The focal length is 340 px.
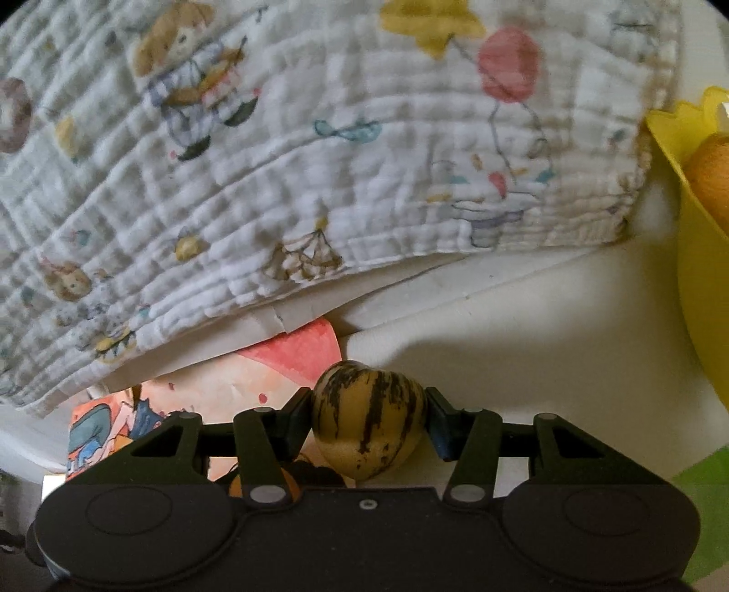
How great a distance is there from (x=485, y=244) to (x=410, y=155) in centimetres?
5.3

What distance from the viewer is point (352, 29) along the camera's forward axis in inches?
2.83

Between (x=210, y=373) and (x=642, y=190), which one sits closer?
(x=642, y=190)

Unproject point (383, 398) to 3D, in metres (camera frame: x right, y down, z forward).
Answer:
(0.005, 0.030, 0.116)

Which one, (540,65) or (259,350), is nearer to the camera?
(540,65)

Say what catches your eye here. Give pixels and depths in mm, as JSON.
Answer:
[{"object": "colourful cartoon-printed sheet", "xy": [255, 378], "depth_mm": 218}]

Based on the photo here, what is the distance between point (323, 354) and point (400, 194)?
4.64 inches

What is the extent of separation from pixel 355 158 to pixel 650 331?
6.86 inches

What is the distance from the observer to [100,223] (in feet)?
0.355

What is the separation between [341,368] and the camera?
0.423 ft

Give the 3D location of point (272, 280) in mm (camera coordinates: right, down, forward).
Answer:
(-42, -14, 145)

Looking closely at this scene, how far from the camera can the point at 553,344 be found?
0.531 ft

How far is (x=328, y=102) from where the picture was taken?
9.0 cm

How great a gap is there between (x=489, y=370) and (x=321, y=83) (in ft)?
0.499

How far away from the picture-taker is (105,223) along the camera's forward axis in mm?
109

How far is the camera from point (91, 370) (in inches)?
6.07

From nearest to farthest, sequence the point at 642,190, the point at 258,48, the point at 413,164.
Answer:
the point at 258,48
the point at 413,164
the point at 642,190

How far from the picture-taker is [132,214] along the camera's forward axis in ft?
0.362
